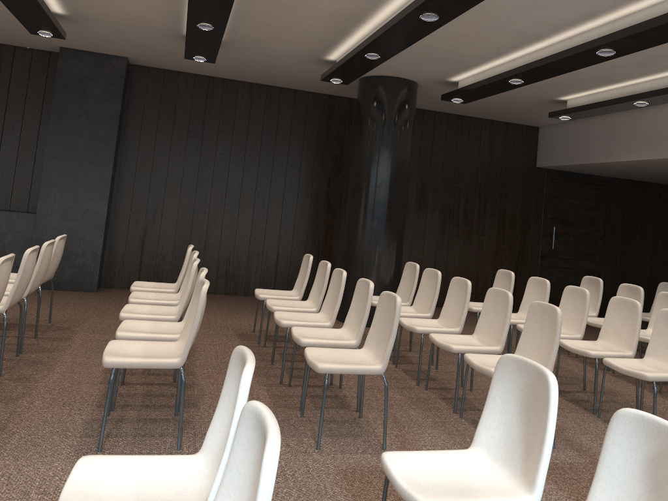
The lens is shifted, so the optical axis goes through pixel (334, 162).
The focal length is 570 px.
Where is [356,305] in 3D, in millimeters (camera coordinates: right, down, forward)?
(176, 1124, 4479)

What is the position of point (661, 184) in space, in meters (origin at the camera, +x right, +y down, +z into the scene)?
(6.00, 0.40, 10.48)

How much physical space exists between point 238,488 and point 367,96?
20.2ft

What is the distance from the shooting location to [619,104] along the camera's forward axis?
653 centimetres

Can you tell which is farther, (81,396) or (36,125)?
(36,125)

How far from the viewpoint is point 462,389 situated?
484 cm

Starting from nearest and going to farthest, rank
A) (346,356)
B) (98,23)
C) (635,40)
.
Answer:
(346,356) → (635,40) → (98,23)

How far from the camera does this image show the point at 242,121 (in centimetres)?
849

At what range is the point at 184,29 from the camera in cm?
614

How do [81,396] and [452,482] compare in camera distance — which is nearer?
[452,482]

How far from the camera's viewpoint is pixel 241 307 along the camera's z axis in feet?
24.5

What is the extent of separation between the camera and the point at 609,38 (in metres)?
4.48

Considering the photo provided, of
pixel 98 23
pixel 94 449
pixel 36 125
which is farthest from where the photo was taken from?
pixel 36 125

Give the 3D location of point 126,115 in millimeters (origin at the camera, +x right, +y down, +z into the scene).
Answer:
(-2929, -656, 8086)

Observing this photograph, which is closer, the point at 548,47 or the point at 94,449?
the point at 94,449

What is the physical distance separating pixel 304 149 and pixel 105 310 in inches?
142

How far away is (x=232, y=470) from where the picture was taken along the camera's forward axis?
152 centimetres

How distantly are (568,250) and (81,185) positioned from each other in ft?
25.8

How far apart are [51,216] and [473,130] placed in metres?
6.46

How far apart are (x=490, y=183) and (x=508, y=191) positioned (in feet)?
1.21

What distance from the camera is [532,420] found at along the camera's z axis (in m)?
2.19

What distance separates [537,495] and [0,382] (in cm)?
357

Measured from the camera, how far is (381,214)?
7.15 m
